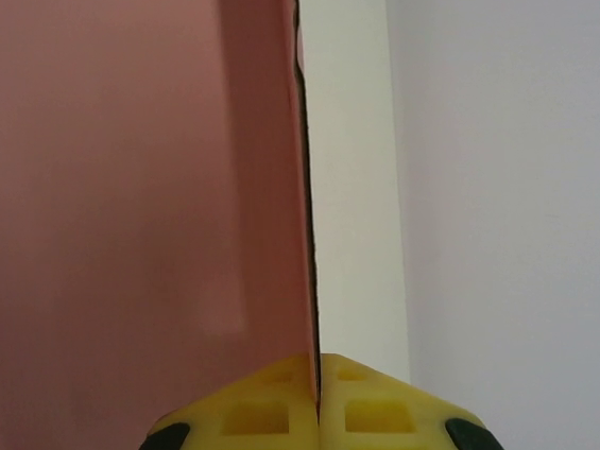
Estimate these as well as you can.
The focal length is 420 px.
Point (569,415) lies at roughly 44.5 centimetres from the camera.
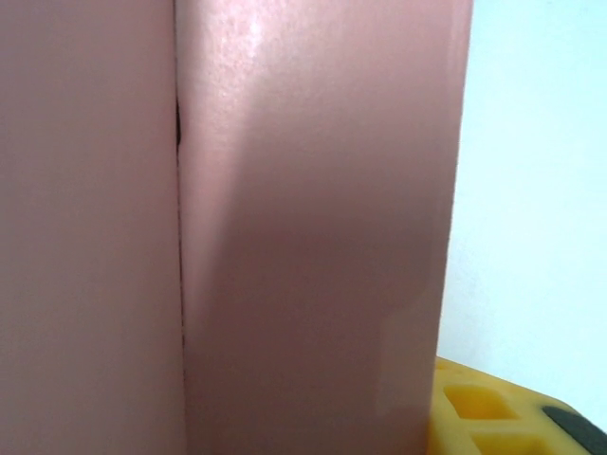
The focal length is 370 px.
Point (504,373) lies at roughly 18.2 centimetres from the camera.
